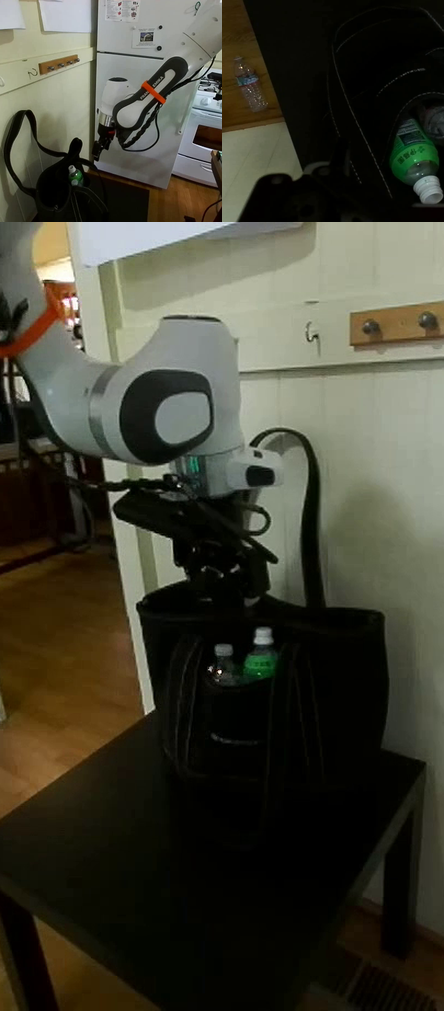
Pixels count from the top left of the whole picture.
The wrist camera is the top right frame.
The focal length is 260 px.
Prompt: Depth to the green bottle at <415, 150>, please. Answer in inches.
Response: 12

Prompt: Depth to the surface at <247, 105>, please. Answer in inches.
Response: 40

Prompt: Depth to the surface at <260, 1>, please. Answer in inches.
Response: 19

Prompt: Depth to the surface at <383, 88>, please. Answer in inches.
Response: 16

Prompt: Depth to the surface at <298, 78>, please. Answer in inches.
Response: 21

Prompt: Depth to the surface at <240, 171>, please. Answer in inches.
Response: 30

